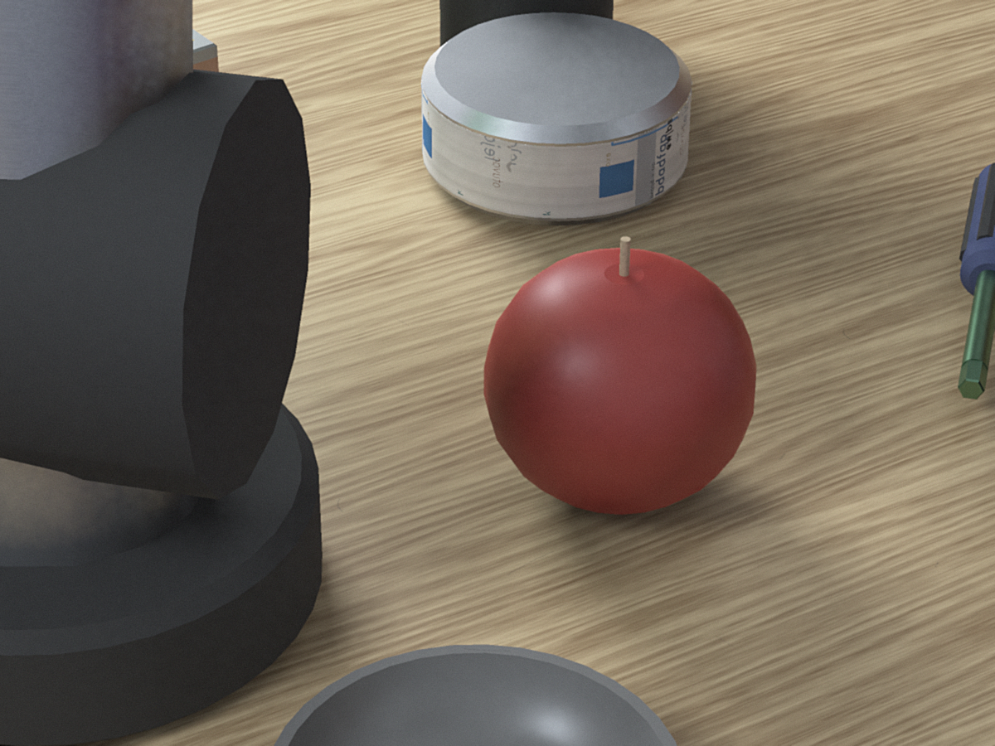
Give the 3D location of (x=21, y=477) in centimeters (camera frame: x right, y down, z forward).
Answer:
(-10.7, 2.3, 56.1)

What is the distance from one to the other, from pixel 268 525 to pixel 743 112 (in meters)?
0.306

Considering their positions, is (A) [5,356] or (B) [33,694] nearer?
(A) [5,356]

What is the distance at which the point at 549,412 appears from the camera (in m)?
0.615

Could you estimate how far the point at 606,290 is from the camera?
620 mm

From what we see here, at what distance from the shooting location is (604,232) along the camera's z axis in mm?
768

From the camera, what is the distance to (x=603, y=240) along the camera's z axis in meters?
0.764

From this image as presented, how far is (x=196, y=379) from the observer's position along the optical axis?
0.530 m

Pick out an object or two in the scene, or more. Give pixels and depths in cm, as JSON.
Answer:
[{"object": "can", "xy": [555, 118], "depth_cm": 75.5}]

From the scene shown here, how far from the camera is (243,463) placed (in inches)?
22.59

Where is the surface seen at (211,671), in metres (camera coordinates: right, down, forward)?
(-0.066, 0.069, 0.577)

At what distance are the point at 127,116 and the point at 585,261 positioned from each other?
5.78 inches

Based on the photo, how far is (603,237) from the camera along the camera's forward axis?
2.511ft

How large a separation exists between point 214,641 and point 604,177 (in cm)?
24.3

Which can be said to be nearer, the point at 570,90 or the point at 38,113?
the point at 38,113

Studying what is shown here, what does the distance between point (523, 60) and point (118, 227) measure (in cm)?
29.0

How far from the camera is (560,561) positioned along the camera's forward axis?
63.4cm

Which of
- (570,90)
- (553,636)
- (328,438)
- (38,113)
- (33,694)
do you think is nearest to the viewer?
(38,113)
